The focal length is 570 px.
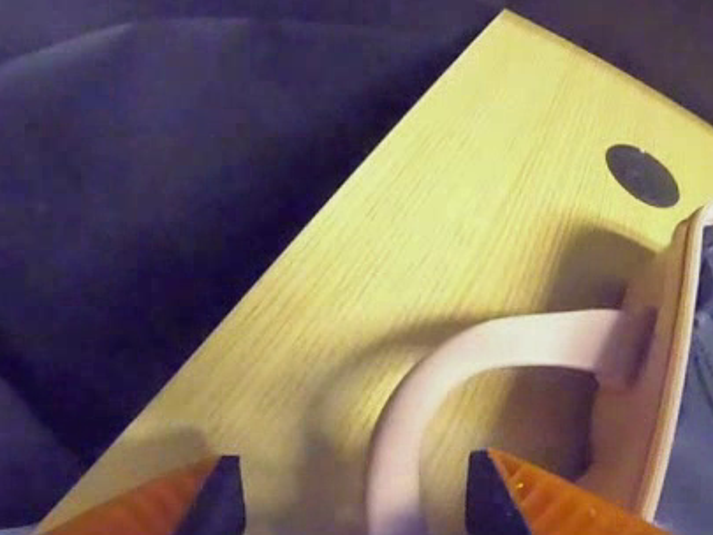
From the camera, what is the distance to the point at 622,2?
32.5 cm

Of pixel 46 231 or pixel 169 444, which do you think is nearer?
pixel 169 444

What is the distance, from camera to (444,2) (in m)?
0.375

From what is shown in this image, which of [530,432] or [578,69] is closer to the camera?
[530,432]

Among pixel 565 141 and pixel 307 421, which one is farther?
pixel 565 141

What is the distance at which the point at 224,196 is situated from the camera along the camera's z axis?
0.406 metres

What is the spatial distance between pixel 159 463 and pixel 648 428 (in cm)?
15.5

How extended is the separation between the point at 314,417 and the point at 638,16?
1.198ft

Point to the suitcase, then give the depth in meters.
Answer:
(675, 351), 0.162 meters

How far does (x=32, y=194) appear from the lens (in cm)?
35.5

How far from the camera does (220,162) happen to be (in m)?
0.402

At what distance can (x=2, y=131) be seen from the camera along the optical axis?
0.317 m

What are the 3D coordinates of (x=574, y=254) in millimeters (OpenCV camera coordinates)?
(110, -6, 269)

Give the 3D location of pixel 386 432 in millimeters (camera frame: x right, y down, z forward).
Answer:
(8, 52, 151)

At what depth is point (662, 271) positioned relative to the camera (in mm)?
200

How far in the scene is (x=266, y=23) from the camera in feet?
1.192

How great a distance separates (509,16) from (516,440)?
1.210 ft

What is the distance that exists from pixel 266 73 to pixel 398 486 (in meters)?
0.346
